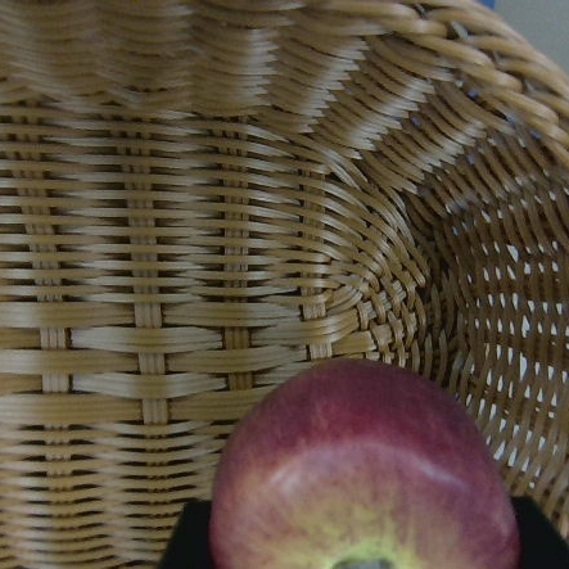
Which direction, right or left, would a robot push the basket at column 171, row 204 to get it to the apple?
Right.
Does the basket at column 171, row 204 have to move farther from or closer to the camera to get to the apple?
Closer.
With the apple as the fixed target, is the basket at column 171, row 204 moved down or up in the image?
Down.
